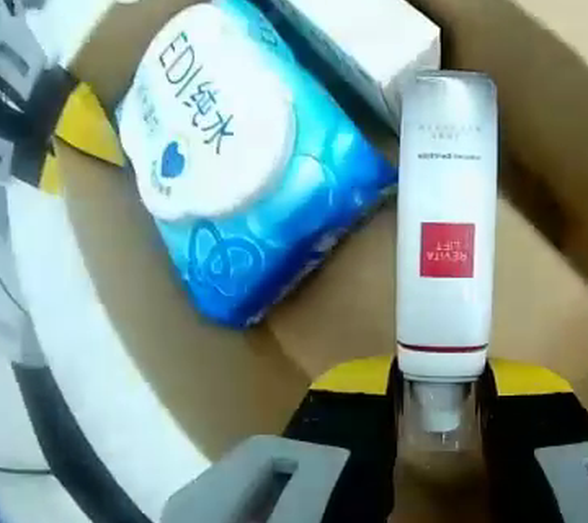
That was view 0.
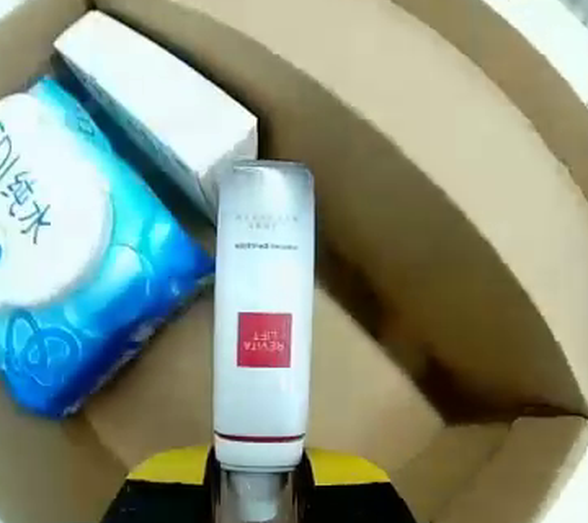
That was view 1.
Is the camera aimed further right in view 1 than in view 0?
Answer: Yes.
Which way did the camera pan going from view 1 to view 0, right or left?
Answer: Left.
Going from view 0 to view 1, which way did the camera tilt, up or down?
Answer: Up.
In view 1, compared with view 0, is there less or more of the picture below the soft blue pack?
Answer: Less.
